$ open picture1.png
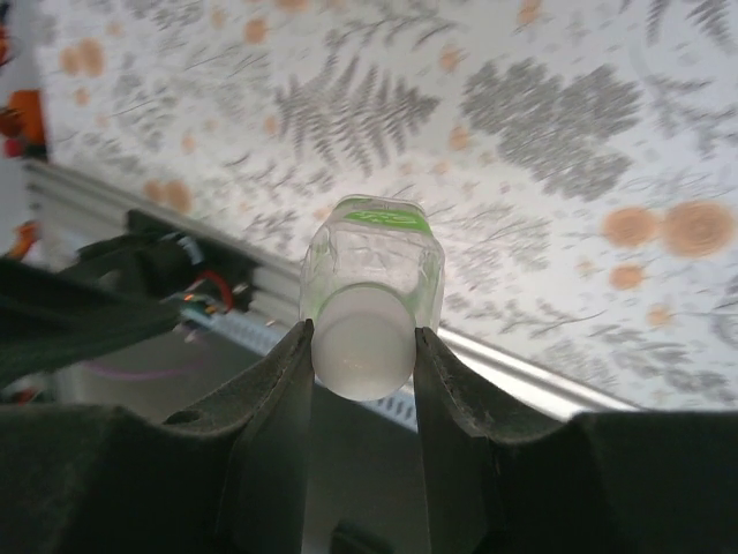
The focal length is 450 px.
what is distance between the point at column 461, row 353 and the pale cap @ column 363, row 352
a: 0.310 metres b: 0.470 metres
a
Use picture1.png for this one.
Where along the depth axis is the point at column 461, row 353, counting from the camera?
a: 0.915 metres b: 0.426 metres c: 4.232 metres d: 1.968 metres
b
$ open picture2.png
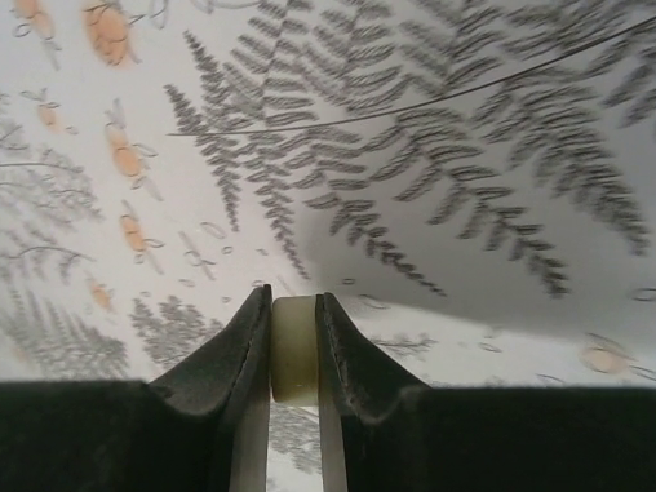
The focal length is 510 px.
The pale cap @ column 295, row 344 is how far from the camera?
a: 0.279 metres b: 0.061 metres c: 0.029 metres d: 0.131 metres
d
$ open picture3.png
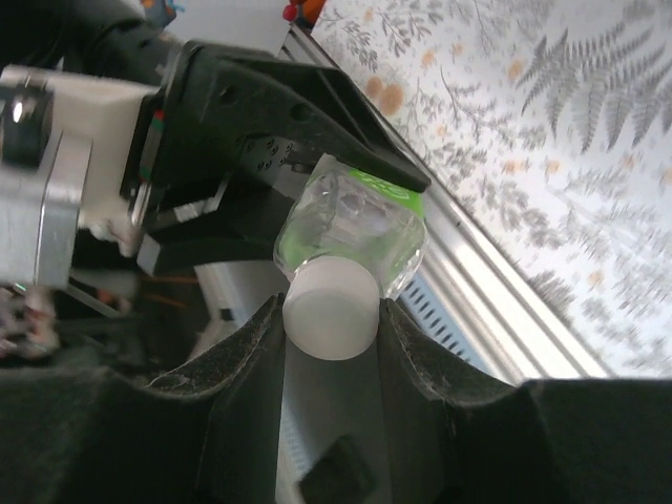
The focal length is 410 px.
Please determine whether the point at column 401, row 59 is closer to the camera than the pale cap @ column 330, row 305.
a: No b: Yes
a
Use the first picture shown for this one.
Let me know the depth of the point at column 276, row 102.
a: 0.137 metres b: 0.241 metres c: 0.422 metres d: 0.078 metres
c
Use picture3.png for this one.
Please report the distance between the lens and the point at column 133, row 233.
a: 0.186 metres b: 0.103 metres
a
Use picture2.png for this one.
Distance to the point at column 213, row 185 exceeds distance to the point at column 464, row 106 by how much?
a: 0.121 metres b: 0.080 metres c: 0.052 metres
c
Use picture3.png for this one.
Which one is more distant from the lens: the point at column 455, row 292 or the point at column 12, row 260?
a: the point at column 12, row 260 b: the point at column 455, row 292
b
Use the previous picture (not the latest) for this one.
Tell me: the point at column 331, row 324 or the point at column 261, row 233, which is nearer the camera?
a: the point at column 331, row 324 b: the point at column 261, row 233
a
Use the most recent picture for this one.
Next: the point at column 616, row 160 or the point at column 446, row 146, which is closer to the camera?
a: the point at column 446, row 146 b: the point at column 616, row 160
b
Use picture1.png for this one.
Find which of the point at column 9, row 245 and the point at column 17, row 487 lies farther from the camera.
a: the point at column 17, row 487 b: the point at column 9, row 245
b
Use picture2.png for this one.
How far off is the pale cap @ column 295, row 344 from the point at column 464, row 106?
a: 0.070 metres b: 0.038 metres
a
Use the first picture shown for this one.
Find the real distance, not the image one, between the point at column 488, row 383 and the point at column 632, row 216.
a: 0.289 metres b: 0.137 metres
a
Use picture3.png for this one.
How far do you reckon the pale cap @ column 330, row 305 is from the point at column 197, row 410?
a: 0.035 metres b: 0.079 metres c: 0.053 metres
b
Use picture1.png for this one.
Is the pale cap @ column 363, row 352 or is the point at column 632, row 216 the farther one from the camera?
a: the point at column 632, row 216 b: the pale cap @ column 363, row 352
a
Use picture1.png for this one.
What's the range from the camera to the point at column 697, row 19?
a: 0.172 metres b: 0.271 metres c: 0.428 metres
b
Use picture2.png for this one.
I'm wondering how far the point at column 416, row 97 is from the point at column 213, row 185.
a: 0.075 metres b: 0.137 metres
a
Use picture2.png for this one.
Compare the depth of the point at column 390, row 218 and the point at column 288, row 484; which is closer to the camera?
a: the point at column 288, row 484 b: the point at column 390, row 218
b
